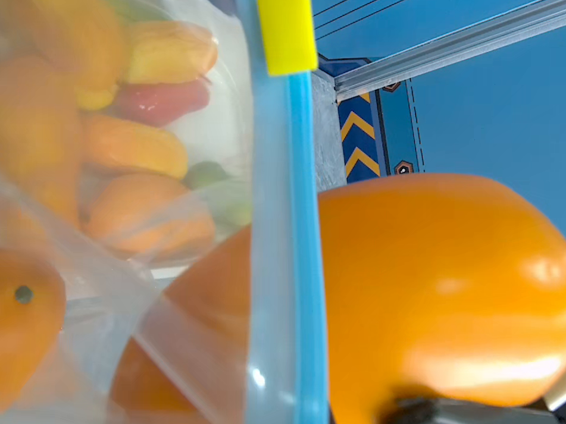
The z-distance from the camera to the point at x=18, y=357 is 9.3in.
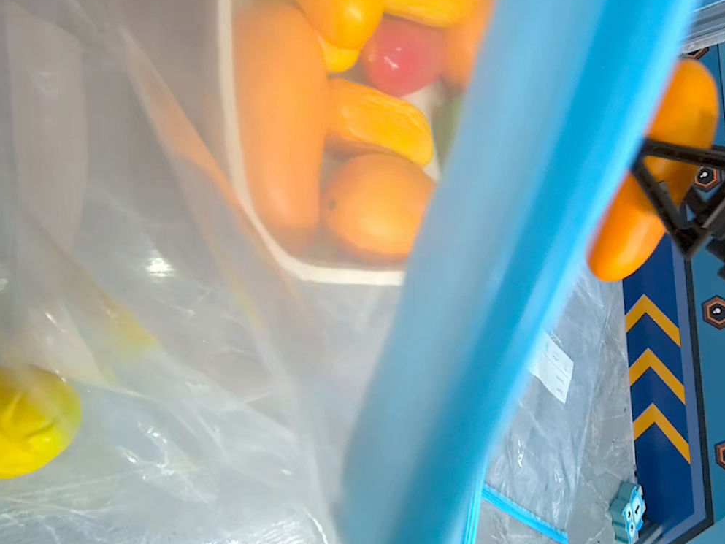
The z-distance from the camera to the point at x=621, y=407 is 28.4in.
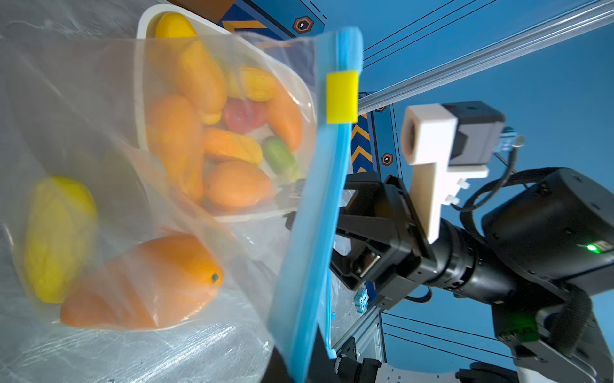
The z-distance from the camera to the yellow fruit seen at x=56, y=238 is 7.7in.
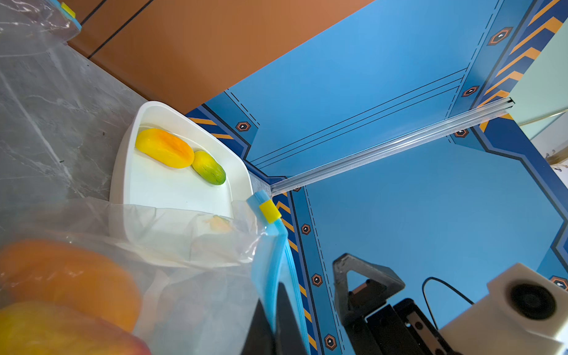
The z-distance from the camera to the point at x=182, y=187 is 18.3in.
